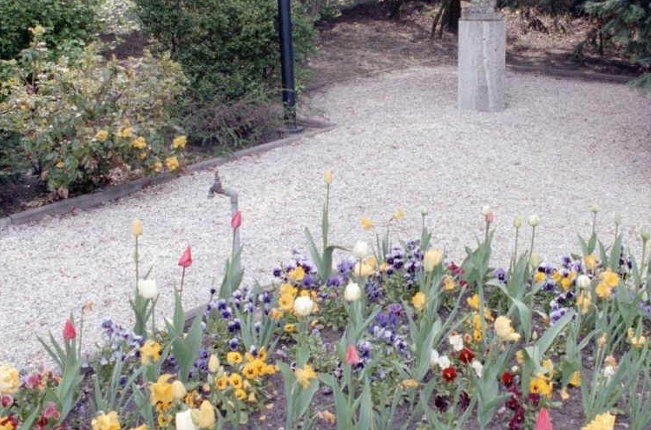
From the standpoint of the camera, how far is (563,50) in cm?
1188

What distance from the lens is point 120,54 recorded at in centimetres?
972

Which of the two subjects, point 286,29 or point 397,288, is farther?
point 286,29

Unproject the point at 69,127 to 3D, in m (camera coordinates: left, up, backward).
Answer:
(1.65, 0.57, -5.60)

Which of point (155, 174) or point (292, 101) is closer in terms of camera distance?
point (155, 174)

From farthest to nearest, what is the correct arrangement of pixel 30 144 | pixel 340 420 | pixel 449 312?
pixel 30 144 > pixel 449 312 > pixel 340 420

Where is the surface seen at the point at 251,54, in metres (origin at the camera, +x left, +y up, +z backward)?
(0.66, 1.45, -7.54)

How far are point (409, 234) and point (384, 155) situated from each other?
193 cm

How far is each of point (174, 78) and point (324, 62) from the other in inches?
201

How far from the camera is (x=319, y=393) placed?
292 cm

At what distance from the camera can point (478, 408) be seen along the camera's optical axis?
2.53 metres

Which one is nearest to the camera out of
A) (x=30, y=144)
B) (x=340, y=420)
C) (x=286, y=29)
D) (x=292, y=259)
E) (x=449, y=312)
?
(x=340, y=420)

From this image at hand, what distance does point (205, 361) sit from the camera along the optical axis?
2.97 metres

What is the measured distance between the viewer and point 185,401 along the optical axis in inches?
101

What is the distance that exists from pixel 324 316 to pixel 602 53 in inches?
332

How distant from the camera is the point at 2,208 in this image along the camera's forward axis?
5.46 m

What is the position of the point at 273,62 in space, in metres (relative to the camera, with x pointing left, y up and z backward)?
(0.46, 1.40, -7.69)

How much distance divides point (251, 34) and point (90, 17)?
150 cm

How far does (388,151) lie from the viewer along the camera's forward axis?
6861 mm

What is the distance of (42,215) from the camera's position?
17.6 ft

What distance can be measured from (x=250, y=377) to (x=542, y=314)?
1171 millimetres

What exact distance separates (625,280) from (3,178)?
3.88 metres

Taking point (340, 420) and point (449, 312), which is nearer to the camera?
point (340, 420)
